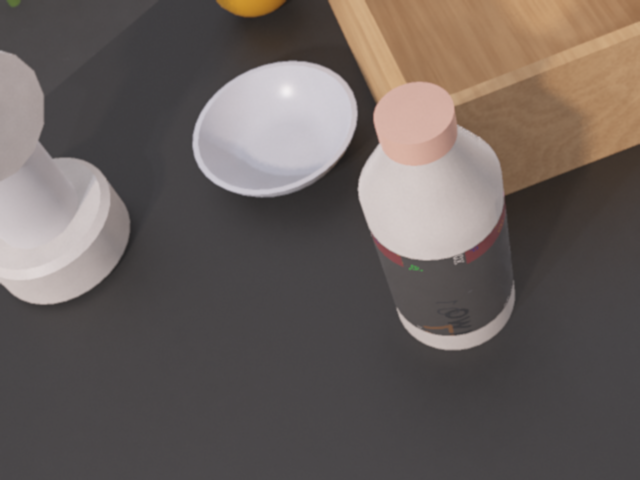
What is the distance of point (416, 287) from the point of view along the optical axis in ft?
1.26

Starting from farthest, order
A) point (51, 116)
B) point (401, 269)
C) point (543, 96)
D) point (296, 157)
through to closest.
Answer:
point (51, 116), point (296, 157), point (543, 96), point (401, 269)

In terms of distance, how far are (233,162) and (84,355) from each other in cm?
13.8

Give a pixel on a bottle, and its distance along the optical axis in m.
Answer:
[438, 220], 0.346 m

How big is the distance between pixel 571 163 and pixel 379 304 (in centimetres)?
12.6

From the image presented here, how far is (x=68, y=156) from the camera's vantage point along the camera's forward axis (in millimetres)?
564

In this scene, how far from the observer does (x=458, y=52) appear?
0.53m

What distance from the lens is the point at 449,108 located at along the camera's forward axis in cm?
32.8

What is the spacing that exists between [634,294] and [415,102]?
16.6 centimetres

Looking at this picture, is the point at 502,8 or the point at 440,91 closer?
the point at 440,91

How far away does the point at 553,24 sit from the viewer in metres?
0.53

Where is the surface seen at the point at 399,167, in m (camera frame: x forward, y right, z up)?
(0.340, 0.030, 0.028)

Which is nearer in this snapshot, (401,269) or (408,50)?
(401,269)

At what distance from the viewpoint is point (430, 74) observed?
0.53 m

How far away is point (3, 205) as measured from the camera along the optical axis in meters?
0.45

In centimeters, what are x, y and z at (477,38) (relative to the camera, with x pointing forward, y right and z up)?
(53.3, 9.4, 12.1)

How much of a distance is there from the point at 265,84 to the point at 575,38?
0.600 ft

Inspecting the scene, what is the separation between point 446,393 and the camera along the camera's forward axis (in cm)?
42.0
